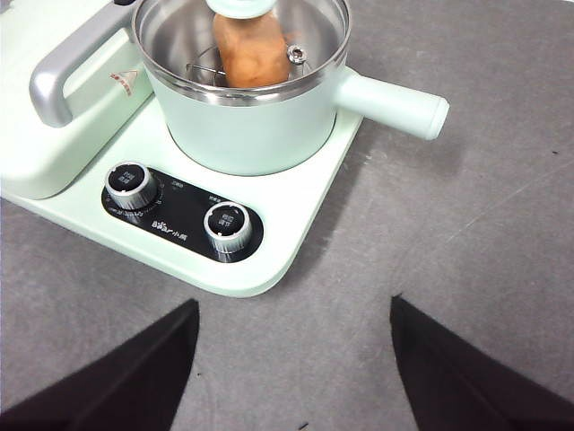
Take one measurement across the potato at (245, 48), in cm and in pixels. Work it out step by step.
Actual size ≈ 5.1 cm
Endpoints: (220, 54), (284, 41)
Size in the image = sqrt((284 - 220)^2 + (54 - 41)^2) = 65 px
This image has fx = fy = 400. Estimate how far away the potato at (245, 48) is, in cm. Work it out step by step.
Depth = focal length * actual size / size in the image = 400 * 5.1 / 65 = 31.4 cm
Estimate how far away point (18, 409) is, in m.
0.069
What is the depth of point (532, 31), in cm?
53.1
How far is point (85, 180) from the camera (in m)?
0.326
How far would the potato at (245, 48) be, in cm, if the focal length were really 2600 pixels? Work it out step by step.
Depth = focal length * actual size / size in the image = 2600 * 5.1 / 65 = 204.0 cm
